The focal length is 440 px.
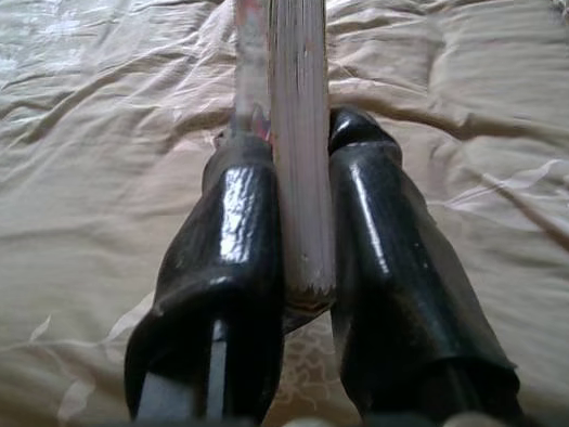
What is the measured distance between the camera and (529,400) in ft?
0.767

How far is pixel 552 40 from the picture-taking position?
39.4cm

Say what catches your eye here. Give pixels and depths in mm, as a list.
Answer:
- comic book (295,79): 78 mm

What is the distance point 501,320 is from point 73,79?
538mm

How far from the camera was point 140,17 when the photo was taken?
1.964ft

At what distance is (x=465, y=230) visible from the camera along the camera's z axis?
11.67 inches

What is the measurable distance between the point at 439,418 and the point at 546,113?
350mm

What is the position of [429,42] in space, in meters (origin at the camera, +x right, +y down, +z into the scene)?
(0.149, -0.176, 0.436)

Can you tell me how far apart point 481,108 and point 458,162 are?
6.6 centimetres

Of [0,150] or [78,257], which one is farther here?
[0,150]

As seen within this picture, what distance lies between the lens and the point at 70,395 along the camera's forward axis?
315 mm

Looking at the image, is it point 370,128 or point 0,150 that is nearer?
point 370,128

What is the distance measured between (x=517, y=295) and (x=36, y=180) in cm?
44.1

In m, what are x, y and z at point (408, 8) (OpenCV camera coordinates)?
(0.139, -0.232, 0.477)

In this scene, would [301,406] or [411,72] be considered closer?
[301,406]

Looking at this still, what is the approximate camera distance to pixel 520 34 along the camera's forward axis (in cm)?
41.0

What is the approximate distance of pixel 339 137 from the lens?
0.081 m

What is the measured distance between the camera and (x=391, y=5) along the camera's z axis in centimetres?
48.5
